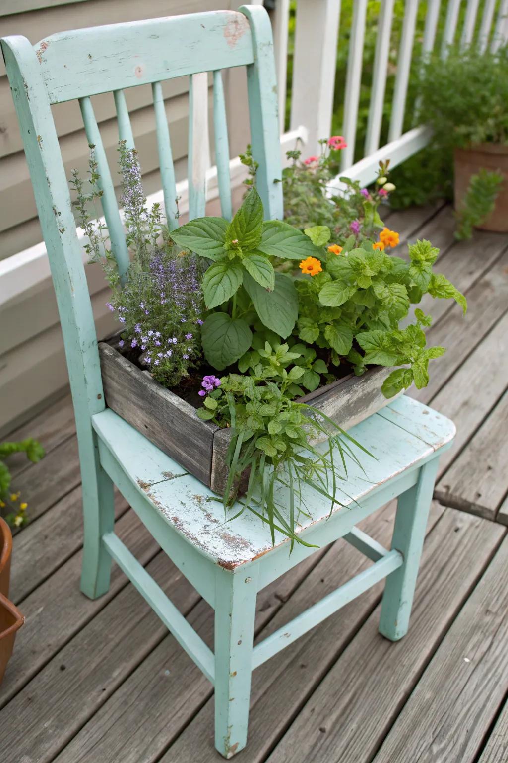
The chair seat sits 1.66 metres from the camera.
In camera coordinates, the chair top rail has a depth of 1.74 metres.
The estimated distance from the chair top rail near (142, 52) to the weathered wooden planter box near (206, 435) is 0.63 metres.
The weathered wooden planter box appears at a camera distance of 1.65 metres.
The photo places the chair leg near (233, 657) at a depth of 1.73 metres.
